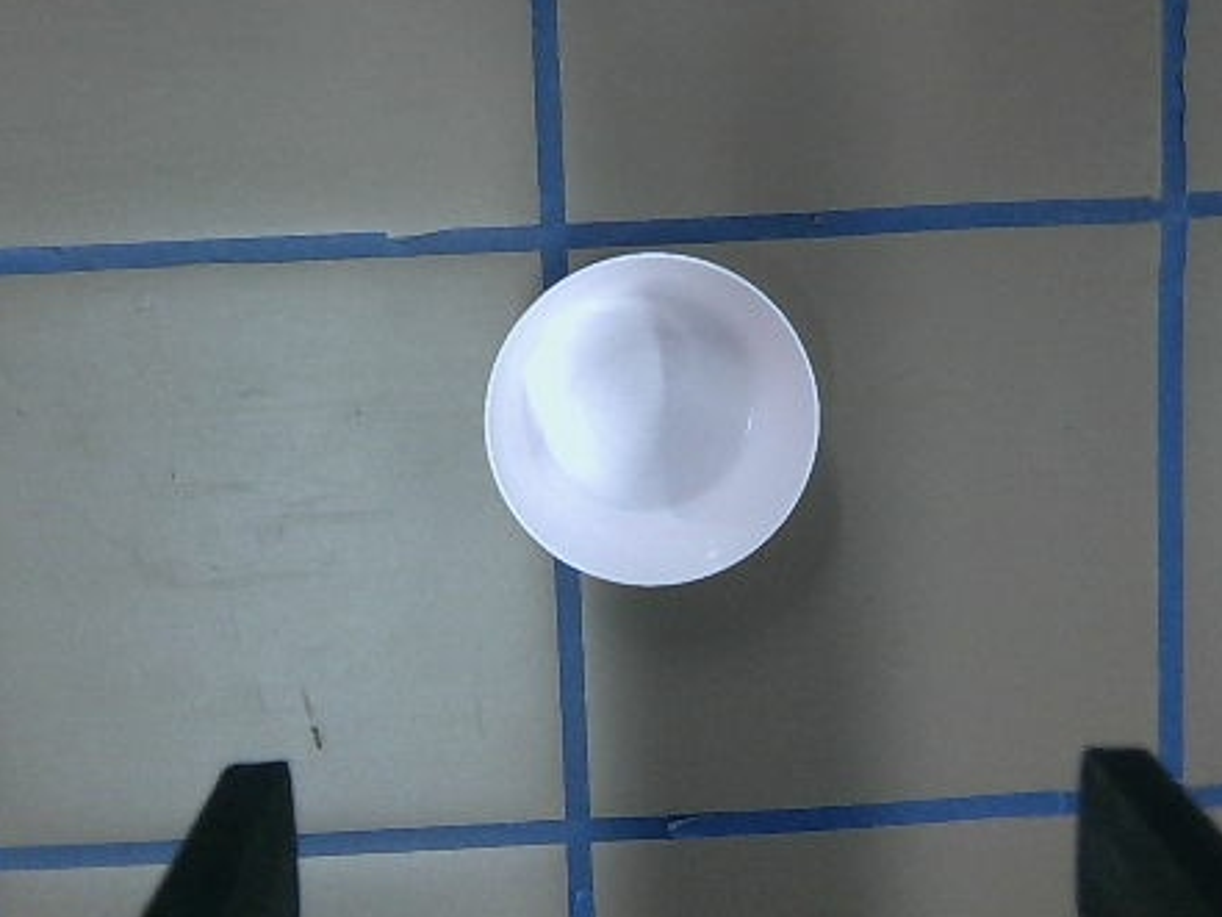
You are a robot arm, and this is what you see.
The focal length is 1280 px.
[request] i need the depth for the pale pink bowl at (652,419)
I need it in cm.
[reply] 50.0 centimeters from the camera.
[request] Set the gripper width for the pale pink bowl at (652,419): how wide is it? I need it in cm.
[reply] It's about 12.4 centimeters across.
